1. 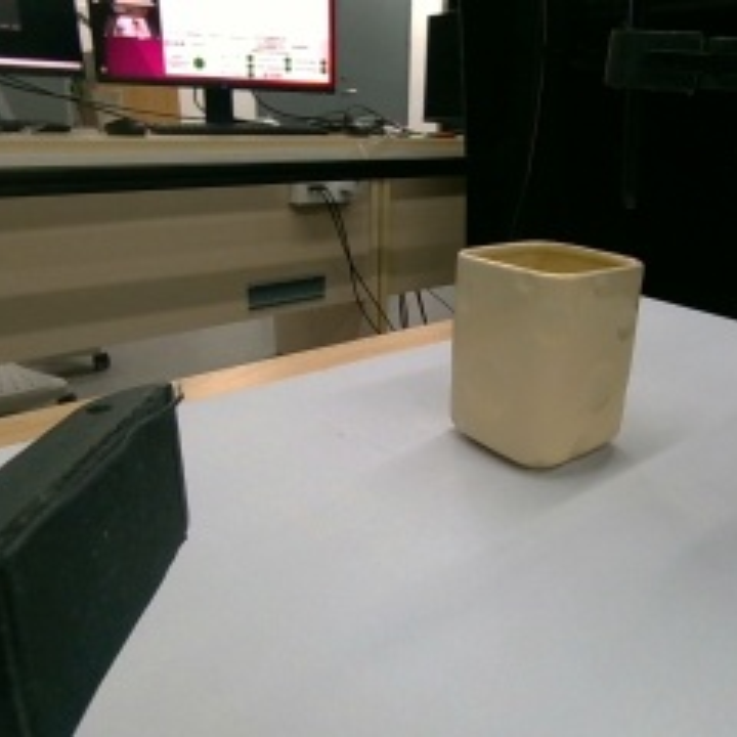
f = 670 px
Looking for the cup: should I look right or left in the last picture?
right
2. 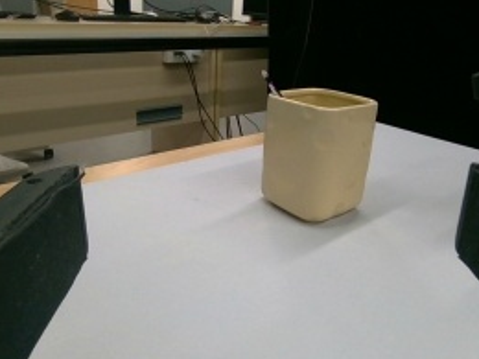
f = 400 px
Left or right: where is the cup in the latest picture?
right
